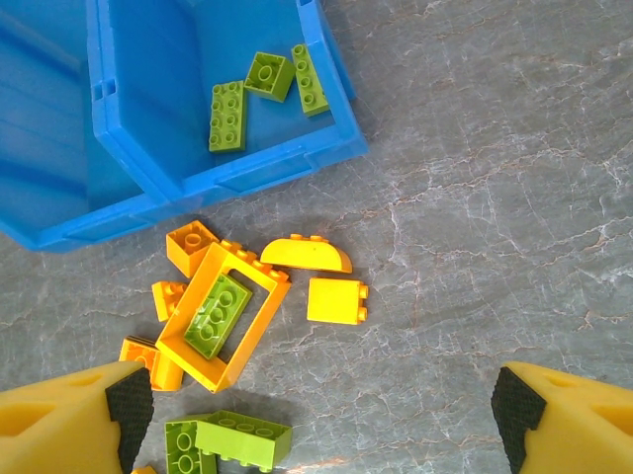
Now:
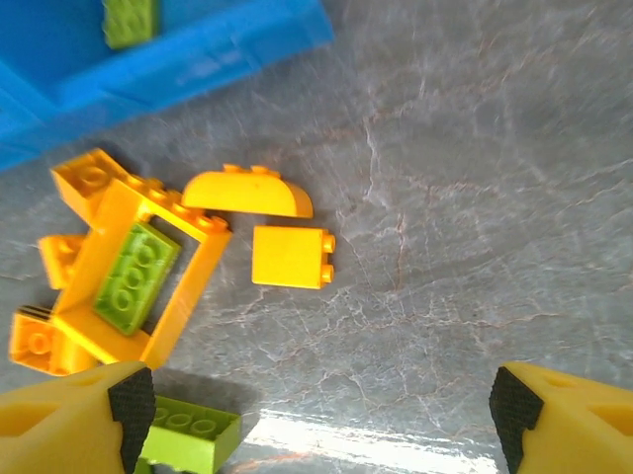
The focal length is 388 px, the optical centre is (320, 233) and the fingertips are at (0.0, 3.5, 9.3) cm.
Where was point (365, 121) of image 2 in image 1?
[390, 206]
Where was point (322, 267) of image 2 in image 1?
[359, 308]
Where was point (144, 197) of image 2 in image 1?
[232, 255]
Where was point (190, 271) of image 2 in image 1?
[262, 310]
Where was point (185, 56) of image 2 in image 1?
[271, 163]
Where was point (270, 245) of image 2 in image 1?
[321, 292]
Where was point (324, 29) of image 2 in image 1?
[363, 146]
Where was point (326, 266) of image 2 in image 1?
[361, 308]
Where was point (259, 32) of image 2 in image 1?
[322, 150]
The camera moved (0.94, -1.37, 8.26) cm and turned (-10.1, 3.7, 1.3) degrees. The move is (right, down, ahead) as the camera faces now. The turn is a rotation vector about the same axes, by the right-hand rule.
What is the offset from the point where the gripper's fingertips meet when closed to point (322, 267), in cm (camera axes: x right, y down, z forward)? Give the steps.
In image 1: (359, 308)
Lens distortion: small
Corrected for the turn = (359, 308) rotated by (10.1, -3.7, -1.3) degrees = (334, 238)
Parallax in y = 238 − 267 = -29 px
Pixels from centre = 238 − 233 = 5 px
Depth = (focal length × move down − pixels from centre × move ahead) ÷ parallax = (388 × (-1.37) − 5 × 8.26) ÷ (-29) = (-531.56 − 41.3) ÷ (-29) = -572.86 ÷ (-29) = 19.8 cm
Right of the camera = (x − centre x) × depth ÷ focal length = (322 − 320) × 19.8 ÷ 388 = 0.1 cm
Down from the camera = (y − centre y) × depth ÷ focal length = (267 − 233) × 19.8 ÷ 388 = 1.7 cm
Offset = (right, down, depth) − fingertips = (0.1, 1.7, 19.8) − (0.0, 3.5, 9.3) = (0.1, -1.8, 10.5) cm
If I closed now, would that point be between the fingertips? no
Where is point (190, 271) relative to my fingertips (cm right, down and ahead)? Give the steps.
In image 1: (262, 310)
Lens distortion: small
Corrected for the turn = (262, 310) rotated by (10.1, -3.7, -1.3) degrees = (238, 243)
Parallax in x = 238 − 190 = 48 px
Pixels from centre = 238 − 320 = -82 px
Depth = (focal length × move right − pixels from centre × move ahead) ÷ parallax = (388 × 0.94 − (-82) × 8.26) ÷ 48 = (364.72 − (-677.32)) ÷ 48 = 1042.04 ÷ 48 = 21.7 cm
Right of the camera = (x − centre x) × depth ÷ focal length = (190 − 320) × 21.7 ÷ 388 = -7.3 cm
Down from the camera = (y − centre y) × depth ÷ focal length = (271 − 233) × 21.7 ÷ 388 = 2.1 cm
Offset = (right, down, depth) − fingertips = (-7.3, 2.1, 21.7) − (0.0, 3.5, 9.3) = (-7.3, -1.4, 12.4) cm
If I closed now, would that point be between the fingertips? no
